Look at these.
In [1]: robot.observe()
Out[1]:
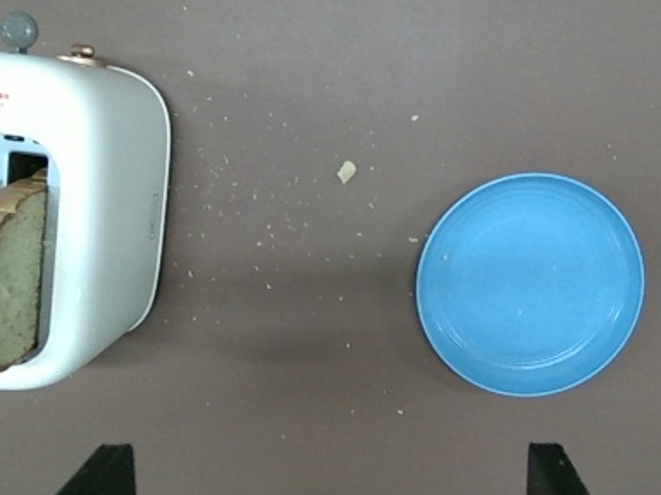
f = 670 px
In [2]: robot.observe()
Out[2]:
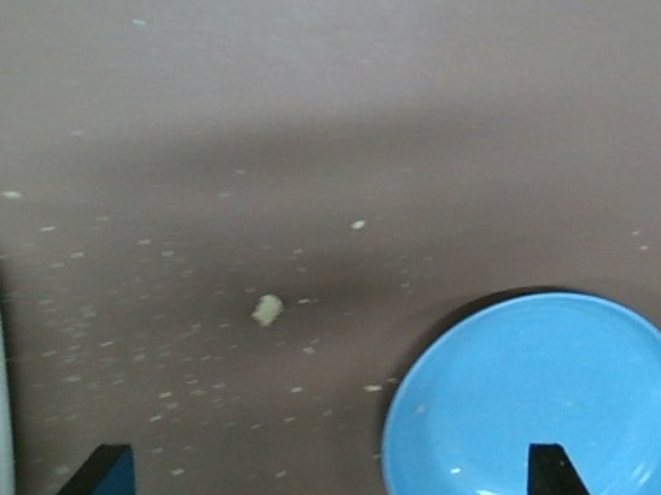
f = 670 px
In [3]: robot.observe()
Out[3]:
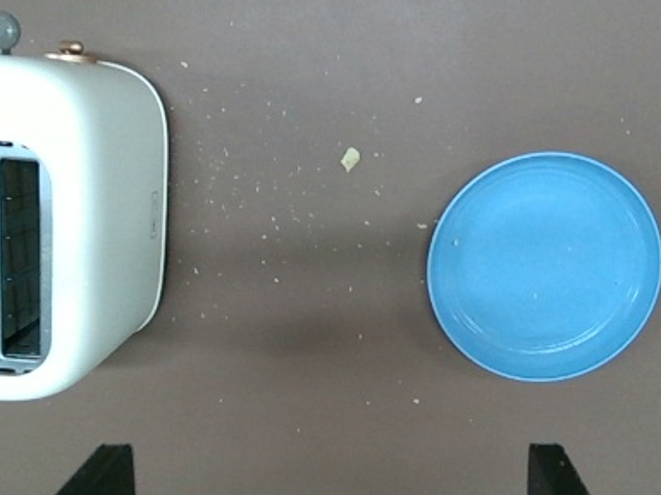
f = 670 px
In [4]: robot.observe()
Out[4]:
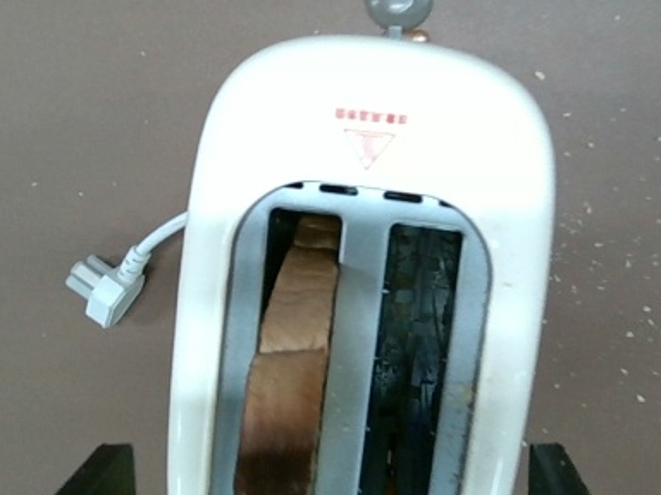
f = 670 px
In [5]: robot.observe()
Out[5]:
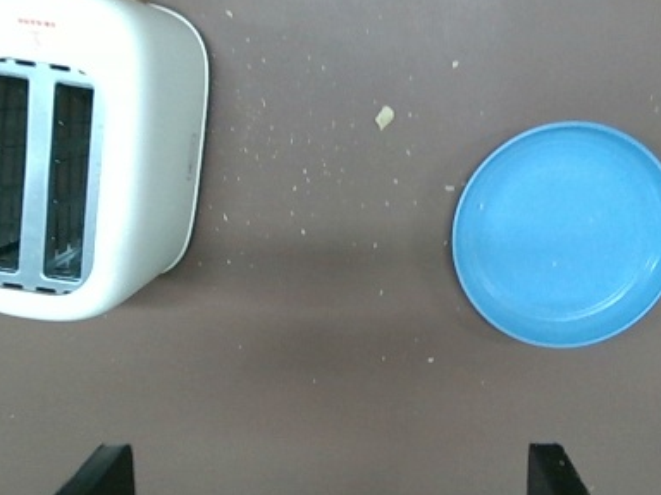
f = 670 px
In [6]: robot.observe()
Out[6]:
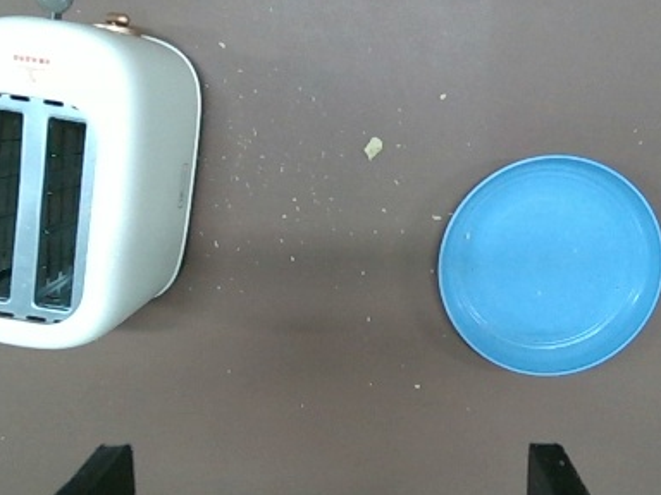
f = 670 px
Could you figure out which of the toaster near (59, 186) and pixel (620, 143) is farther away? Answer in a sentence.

I'd go with pixel (620, 143).

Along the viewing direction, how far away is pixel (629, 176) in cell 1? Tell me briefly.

Estimated at 569 mm.

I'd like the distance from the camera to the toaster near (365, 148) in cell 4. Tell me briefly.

219 mm.

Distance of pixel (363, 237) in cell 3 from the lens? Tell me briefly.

576 mm.

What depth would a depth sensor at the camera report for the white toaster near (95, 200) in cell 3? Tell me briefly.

431 mm, roughly.

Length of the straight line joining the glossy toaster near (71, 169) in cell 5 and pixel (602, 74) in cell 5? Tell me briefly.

About 430 mm apart.

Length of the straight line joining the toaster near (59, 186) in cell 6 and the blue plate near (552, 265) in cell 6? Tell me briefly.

Somewhere around 408 mm.

